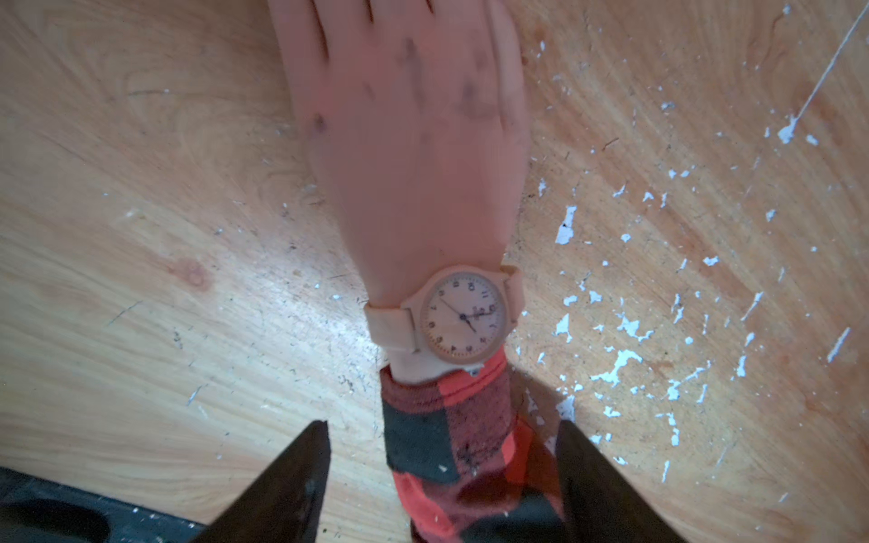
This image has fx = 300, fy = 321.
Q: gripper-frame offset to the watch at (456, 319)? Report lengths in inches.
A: In the end effector's own frame, reaching the watch at (456, 319) takes a move of 0.2 inches right, 1.1 inches up and 0.8 inches forward.
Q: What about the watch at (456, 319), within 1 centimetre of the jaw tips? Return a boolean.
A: false
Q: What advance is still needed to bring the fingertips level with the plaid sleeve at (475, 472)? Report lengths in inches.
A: 0.4 inches or so.
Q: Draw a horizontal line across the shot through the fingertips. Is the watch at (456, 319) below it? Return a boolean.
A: False.
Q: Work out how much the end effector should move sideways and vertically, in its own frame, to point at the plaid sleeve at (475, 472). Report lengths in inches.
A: In the gripper's frame, pointing the fingers straight at the plaid sleeve at (475, 472) calls for a shift of 0.5 inches right and 1.4 inches down.
